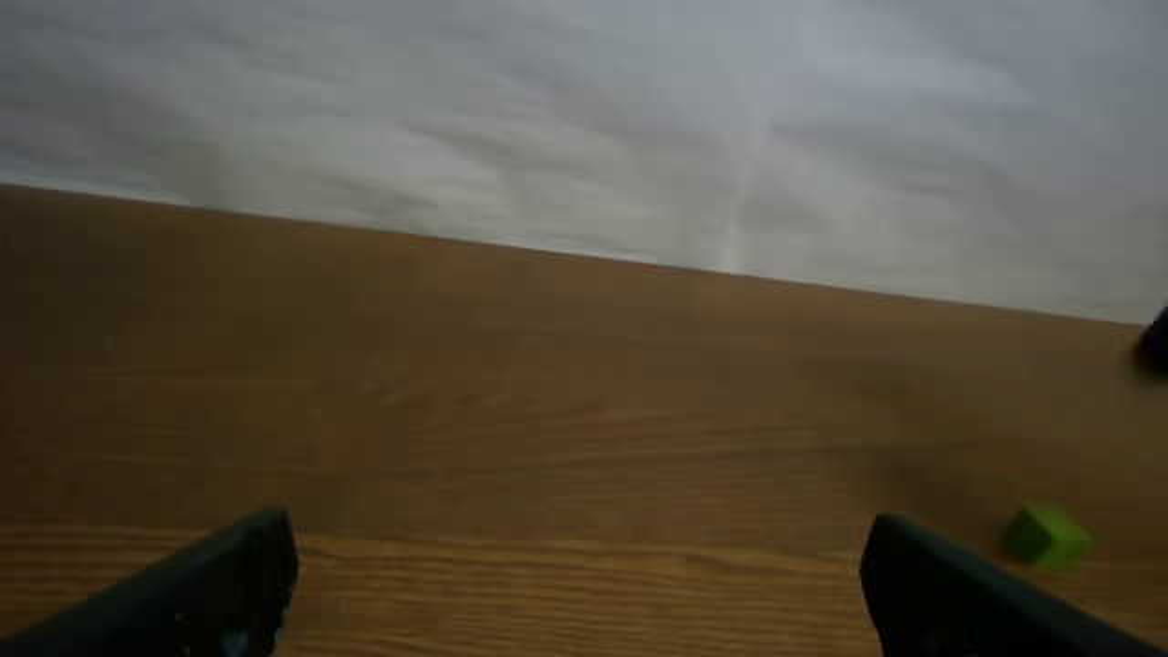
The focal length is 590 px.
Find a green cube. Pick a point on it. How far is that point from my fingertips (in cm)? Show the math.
Where the fingertips would meet: at (572, 549), depth ≈ 9.6 cm
Green cube: at (1046, 535), depth ≈ 35.0 cm
Forward = object depth − fingertip depth = 35.0 − 9.6 = 25.4 cm
Right of the fingertips ≈ 28.4 cm
Down from the fingertips ≈ 8.7 cm
Distance = √(forward² + right² + down²) = √(25.4² + 28.4² + 8.7²) = 39.1 cm
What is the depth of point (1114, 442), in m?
0.496
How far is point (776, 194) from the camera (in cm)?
64.0
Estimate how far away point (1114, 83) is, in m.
0.607
